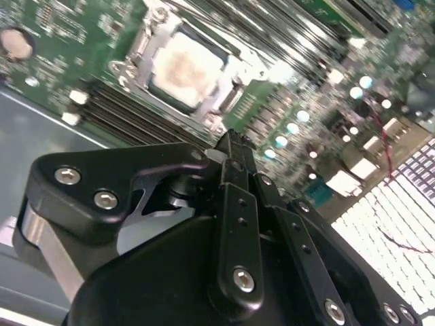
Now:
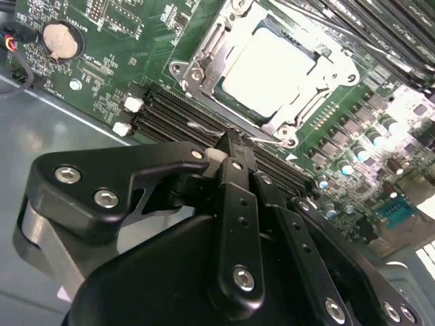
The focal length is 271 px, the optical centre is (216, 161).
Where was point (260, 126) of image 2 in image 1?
[189, 116]
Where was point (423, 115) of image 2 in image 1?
[328, 106]
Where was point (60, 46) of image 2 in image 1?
[16, 48]
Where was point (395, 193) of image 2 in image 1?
[314, 175]
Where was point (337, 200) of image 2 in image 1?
hidden
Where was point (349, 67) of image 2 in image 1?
[257, 64]
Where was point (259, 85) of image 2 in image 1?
[183, 79]
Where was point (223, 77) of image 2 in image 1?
[154, 74]
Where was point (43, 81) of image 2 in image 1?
[4, 78]
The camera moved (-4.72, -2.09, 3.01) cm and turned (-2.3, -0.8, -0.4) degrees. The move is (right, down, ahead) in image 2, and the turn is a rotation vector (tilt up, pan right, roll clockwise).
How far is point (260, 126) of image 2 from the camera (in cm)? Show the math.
Match in image 1: (189, 116)
Lens distortion: small
With the camera's turn undone = (189, 116) rotated by (2.3, 0.8, 0.4) degrees = (193, 105)
Disparity in x = 193 - 260 = -67 px
Pixels from centre = 193 - 216 = -23 px
Depth = (focal length * move right - pixels from centre * move ahead) / disparity = (271 * (-4.72) - (-23) * 3.01) / (-67) = (-1279.12 - (-69.23)) / (-67) = -1209.89 / (-67) = 18.1 cm
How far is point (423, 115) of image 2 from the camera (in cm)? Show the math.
Match in image 1: (328, 106)
Lens distortion: small
With the camera's turn undone = (328, 106) rotated by (2.3, 0.8, 0.4) degrees = (334, 95)
Disparity in x = 334 - 423 = -89 px
Pixels from centre = 334 - 216 = 118 px
Depth = (focal length * move right - pixels from centre * move ahead) / disparity = (271 * (-4.72) - 118 * 3.01) / (-89) = (-1279.12 - 355.18) / (-89) = -1634.3 / (-89) = 18.4 cm
